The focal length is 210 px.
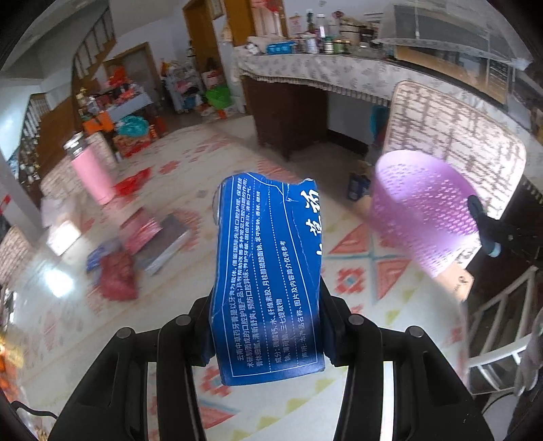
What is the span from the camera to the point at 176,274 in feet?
0.786

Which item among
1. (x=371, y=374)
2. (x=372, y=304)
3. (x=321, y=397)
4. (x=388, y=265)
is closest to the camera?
(x=371, y=374)

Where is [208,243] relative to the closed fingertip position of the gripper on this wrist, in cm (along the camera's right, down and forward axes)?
(-8.1, -1.2, 13.4)

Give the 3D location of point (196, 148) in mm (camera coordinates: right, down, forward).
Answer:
(-178, -187, 458)

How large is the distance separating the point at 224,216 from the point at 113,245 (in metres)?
0.281

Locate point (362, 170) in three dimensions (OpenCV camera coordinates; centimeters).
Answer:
(54.0, -32.3, 111.0)

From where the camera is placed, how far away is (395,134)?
46.5 cm

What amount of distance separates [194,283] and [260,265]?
0.170 m

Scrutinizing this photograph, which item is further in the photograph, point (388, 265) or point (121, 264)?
point (121, 264)

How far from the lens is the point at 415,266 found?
0.643ft

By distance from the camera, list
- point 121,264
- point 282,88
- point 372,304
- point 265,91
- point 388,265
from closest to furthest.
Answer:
1. point 372,304
2. point 388,265
3. point 121,264
4. point 282,88
5. point 265,91

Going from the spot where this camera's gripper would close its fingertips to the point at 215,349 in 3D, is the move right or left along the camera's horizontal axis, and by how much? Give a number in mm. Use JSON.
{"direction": "left", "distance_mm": 23}

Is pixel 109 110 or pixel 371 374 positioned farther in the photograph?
pixel 109 110

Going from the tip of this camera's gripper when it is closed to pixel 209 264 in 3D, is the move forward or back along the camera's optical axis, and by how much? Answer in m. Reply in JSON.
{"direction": "forward", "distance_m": 0.113}

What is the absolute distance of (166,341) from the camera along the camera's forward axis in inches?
2.40

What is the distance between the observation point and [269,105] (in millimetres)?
1361

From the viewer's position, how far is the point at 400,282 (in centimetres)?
18.9

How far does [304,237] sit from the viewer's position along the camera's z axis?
10.4 centimetres

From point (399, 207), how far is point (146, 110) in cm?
315.4

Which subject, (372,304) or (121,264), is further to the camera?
(121,264)

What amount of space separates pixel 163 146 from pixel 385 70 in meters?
0.874

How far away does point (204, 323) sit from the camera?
0.076 m

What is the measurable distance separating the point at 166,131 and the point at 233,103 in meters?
1.126

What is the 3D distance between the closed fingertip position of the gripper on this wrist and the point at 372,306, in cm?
12.3

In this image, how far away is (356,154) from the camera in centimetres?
162.1

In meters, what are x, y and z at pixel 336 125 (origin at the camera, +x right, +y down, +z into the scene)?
(0.584, -0.892, 1.627)
